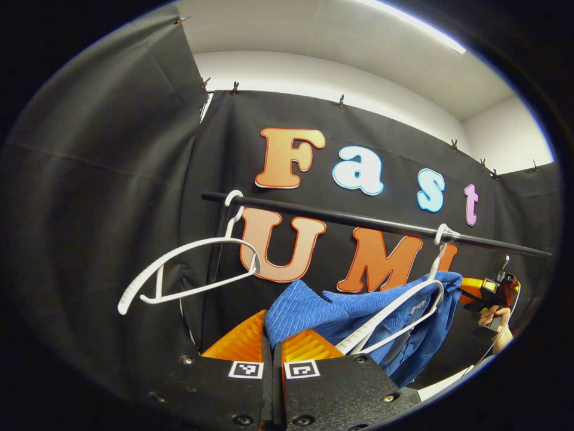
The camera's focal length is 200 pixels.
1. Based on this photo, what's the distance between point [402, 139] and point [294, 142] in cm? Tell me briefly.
roughly 53.6 cm
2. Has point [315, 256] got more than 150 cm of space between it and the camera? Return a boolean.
false
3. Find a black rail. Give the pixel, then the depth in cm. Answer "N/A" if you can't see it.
[371, 222], 24.0 cm
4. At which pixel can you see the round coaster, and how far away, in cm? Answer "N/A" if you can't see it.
N/A
